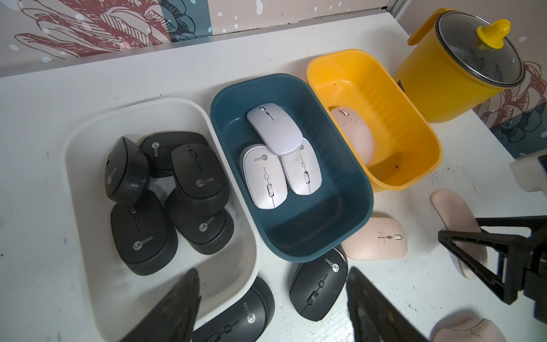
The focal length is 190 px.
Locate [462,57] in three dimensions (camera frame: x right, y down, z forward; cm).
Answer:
(31.1, -16.7, 31.3)

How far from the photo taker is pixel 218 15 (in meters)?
0.408

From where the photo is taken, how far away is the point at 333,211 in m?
0.307

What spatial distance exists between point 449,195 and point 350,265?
0.168 m

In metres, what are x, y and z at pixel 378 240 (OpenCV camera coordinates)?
(0.157, 0.101, 0.282)

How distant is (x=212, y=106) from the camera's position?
262mm

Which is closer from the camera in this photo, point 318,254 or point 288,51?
point 318,254

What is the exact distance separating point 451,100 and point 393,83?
114 mm

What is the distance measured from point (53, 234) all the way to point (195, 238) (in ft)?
0.574

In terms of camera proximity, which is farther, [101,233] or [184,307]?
[101,233]

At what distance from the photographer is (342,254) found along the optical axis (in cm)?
26.4

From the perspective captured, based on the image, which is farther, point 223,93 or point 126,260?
point 223,93

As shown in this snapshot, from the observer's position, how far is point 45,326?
20.5 cm

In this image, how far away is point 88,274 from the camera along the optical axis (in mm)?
177

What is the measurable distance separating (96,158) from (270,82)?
25.9 cm

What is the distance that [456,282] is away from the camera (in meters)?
0.307

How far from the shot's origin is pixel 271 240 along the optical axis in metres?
0.271

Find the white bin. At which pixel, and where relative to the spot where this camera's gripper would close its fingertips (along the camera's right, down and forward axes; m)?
[80, 141], offset (-0.225, -0.078, 0.129)
